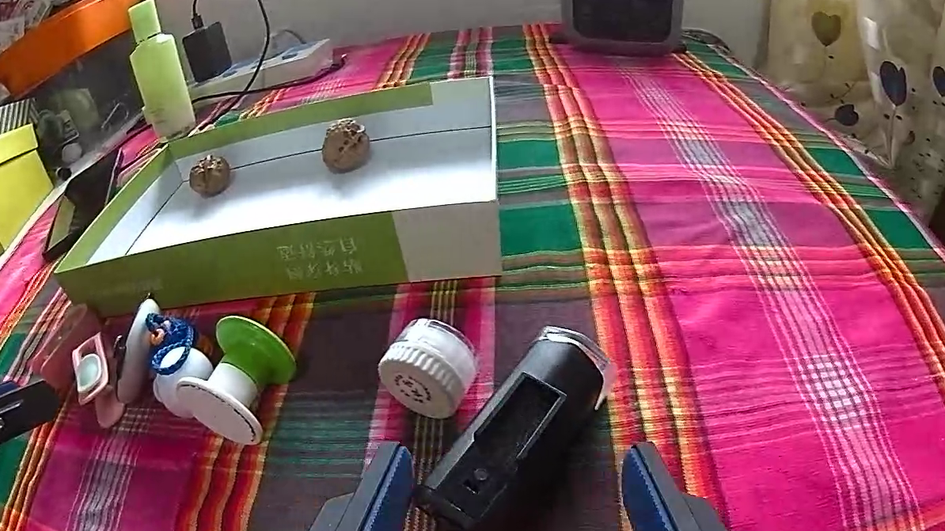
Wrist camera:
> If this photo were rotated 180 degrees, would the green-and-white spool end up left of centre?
No
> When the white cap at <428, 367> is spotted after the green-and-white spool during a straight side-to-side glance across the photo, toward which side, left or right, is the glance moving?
Right
